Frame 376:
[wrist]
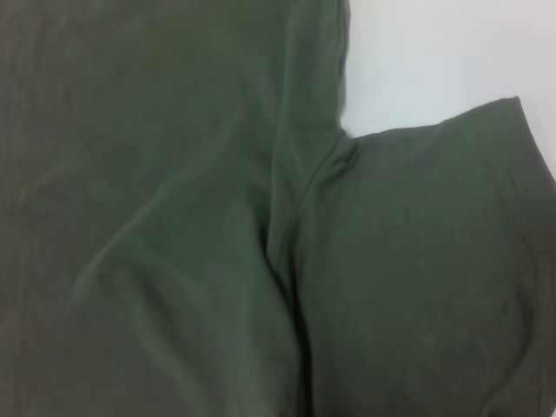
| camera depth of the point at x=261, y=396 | 0.228 m |
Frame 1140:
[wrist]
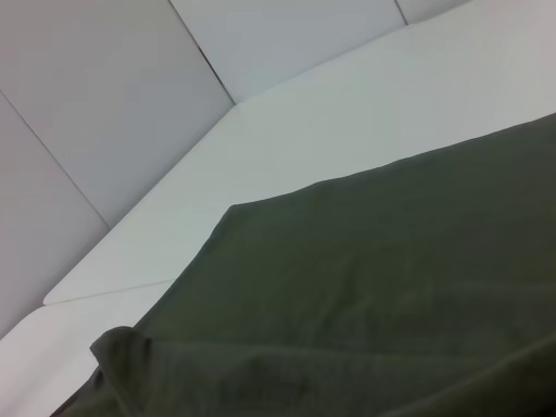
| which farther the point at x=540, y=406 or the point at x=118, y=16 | The point at x=118, y=16 |
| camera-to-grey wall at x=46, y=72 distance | 1.080 m |
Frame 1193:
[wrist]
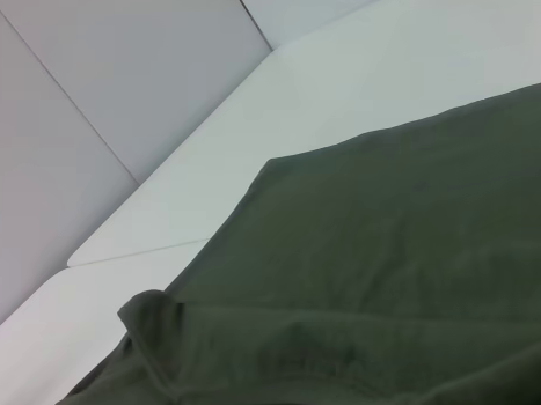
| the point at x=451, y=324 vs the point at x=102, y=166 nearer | The point at x=451, y=324 |
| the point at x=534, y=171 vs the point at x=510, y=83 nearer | The point at x=534, y=171 |
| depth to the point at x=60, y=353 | 0.723 m |
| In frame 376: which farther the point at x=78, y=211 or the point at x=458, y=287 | The point at x=78, y=211 |
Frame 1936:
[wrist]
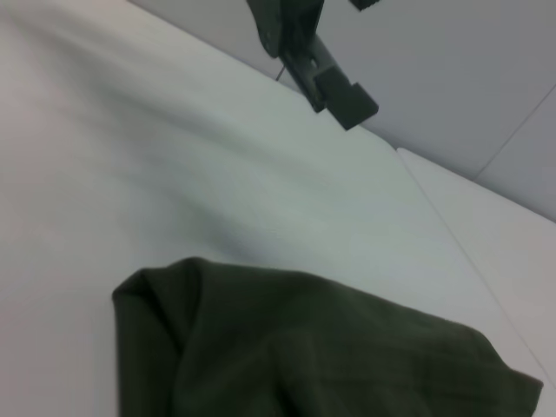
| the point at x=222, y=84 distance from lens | 0.625 m |
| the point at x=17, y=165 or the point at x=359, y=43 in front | The point at x=17, y=165 |
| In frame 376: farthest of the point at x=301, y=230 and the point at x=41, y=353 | The point at x=41, y=353 |
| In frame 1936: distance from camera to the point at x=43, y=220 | 0.294 m |
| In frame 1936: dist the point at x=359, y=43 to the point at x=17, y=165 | 0.555 m |
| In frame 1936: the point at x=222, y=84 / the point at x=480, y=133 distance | 0.472 m |
